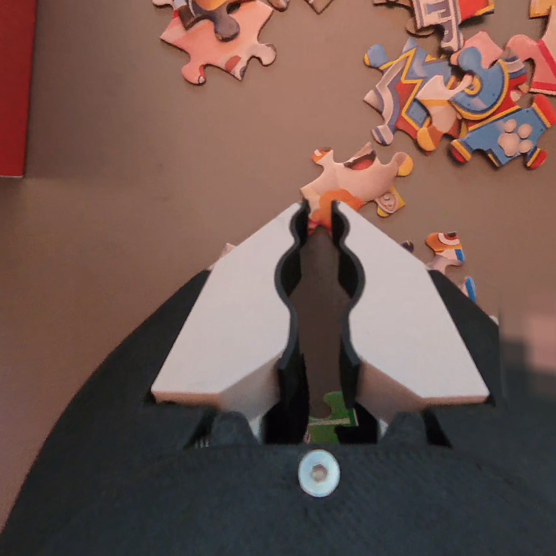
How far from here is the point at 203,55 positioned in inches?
5.53

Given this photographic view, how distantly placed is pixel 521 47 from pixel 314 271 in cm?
13.3

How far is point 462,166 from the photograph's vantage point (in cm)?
13.7

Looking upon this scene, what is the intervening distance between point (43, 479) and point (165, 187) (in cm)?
12.4

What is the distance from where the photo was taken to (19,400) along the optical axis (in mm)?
200

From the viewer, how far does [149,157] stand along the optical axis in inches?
6.20

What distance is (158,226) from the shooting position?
165 millimetres

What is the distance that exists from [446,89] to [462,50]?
0.02 metres

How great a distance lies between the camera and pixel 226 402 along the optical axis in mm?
68

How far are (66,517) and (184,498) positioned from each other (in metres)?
0.02

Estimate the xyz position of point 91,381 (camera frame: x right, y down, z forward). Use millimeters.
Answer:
(-35, 19, 75)

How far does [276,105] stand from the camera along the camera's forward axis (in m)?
0.14

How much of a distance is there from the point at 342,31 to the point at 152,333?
13.9cm

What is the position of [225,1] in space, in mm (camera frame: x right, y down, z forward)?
(-21, -117, 132)

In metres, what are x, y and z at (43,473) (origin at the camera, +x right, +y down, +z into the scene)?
(-0.036, 0.030, 0.062)

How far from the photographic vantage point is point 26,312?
0.19m

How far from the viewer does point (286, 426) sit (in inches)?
7.15
